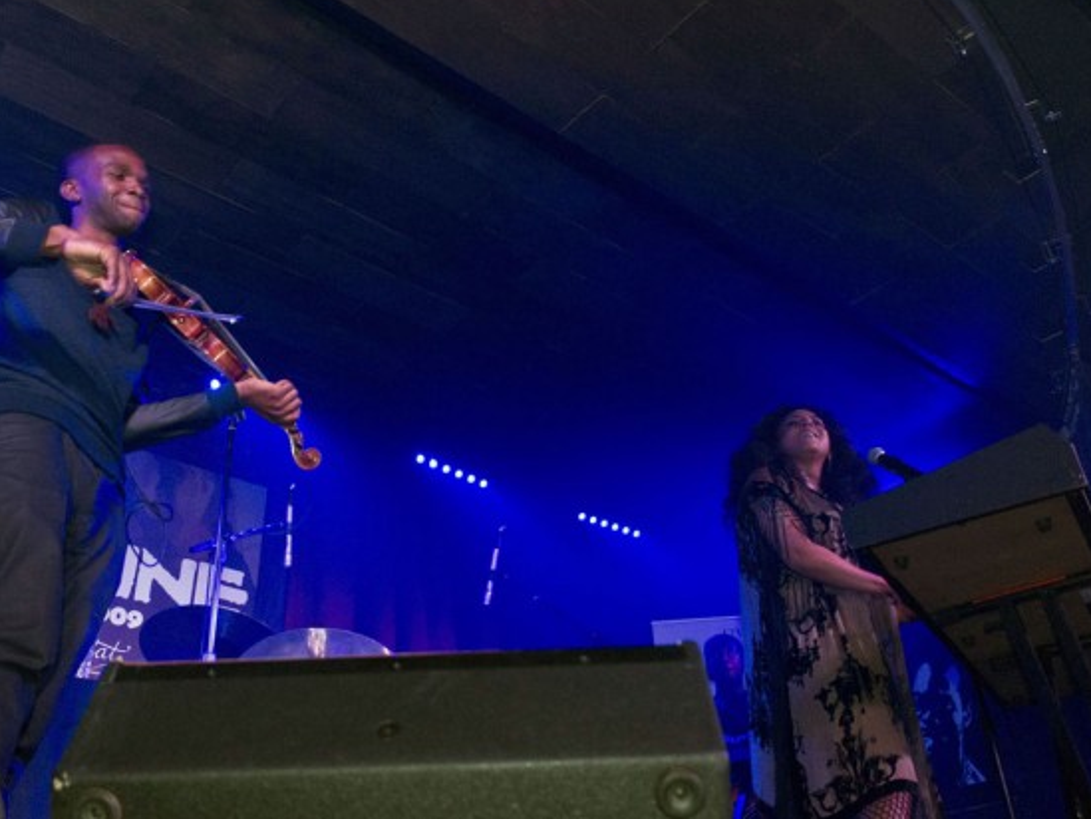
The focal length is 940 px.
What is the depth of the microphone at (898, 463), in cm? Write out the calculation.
Edge pixels: (868, 451), (919, 477)
True span parallel to the image plane ≈ 14.8 cm
Span in the image = sqrt((919 - 868)^2 + (477 - 451)^2) = 57 px
Distance = focal length * true span / span in the image = 940 * 14.8 / 57 = 244.1 cm
